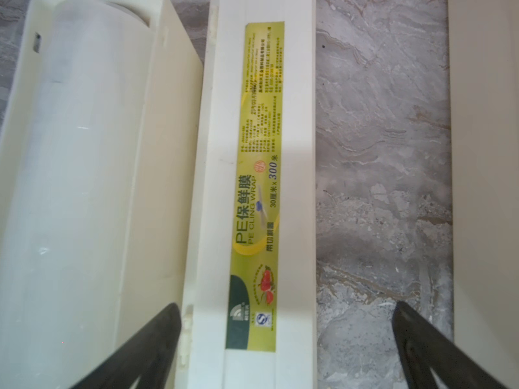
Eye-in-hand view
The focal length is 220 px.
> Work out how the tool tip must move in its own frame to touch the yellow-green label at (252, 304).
left by 0.022 m, down by 0.025 m, forward by 0.025 m
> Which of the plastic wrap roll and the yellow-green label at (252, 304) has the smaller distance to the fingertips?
yellow-green label
